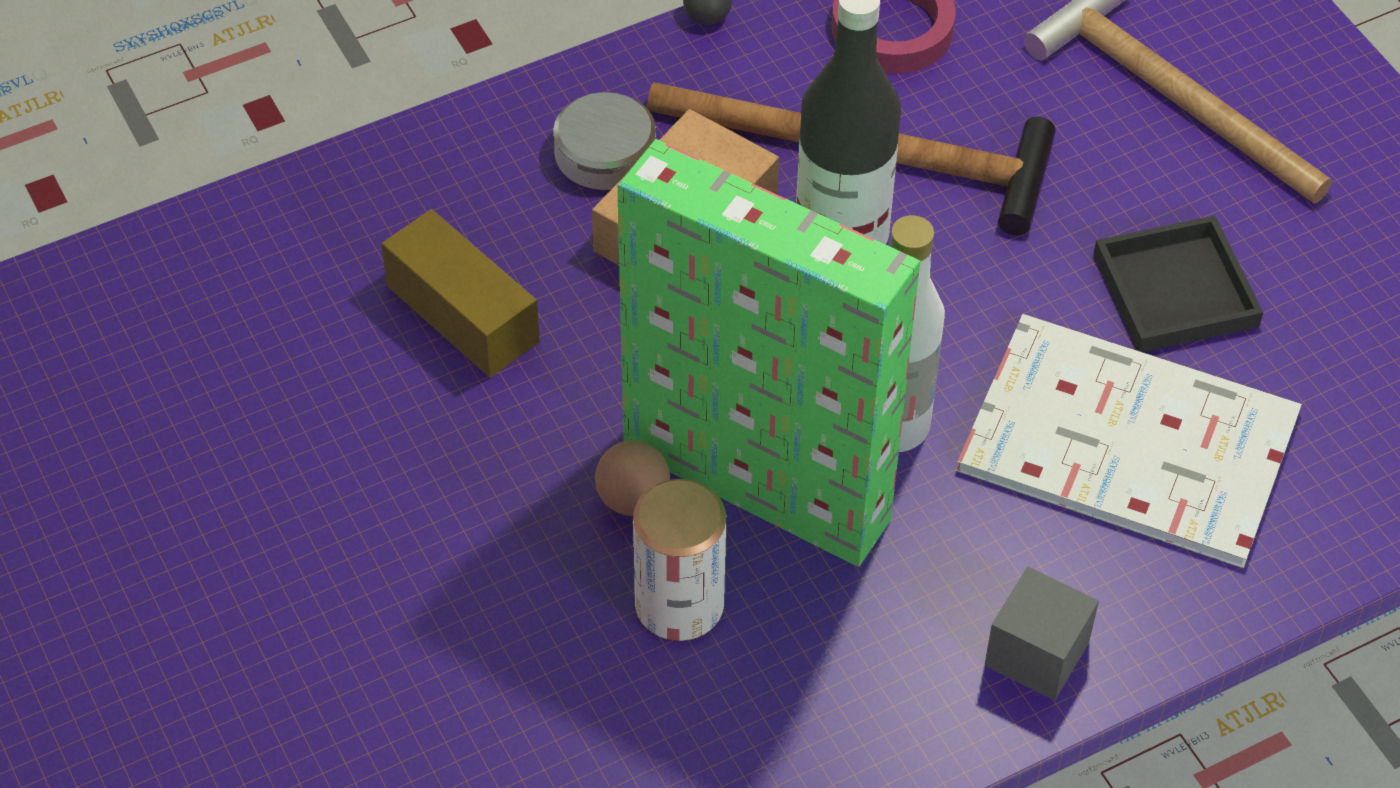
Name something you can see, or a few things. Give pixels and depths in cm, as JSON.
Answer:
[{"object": "can", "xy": [679, 559], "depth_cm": 194.2}, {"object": "cube", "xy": [1041, 633], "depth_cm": 197.4}]

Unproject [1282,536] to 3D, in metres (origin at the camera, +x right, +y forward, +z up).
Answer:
(0.442, 2.094, -0.108)

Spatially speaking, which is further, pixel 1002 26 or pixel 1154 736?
pixel 1154 736

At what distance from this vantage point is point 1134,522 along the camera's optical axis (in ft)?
6.856

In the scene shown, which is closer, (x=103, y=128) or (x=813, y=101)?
(x=813, y=101)

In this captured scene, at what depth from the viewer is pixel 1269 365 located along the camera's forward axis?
7.187ft

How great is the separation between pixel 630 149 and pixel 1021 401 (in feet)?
1.282

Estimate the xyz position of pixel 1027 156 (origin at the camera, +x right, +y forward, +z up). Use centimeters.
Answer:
(27.1, 228.4, 19.7)

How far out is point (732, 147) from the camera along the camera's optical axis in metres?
2.251

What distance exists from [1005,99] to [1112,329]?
25.7 centimetres

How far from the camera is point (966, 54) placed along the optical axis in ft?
7.835

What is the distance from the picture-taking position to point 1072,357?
2.178m

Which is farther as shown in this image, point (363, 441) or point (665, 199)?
point (363, 441)

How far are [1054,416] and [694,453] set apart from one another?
0.941 ft

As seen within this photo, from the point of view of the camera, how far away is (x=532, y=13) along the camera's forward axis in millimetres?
3367

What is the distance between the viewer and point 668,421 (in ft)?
6.795

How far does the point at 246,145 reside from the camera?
127.44 inches

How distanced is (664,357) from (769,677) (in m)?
0.246
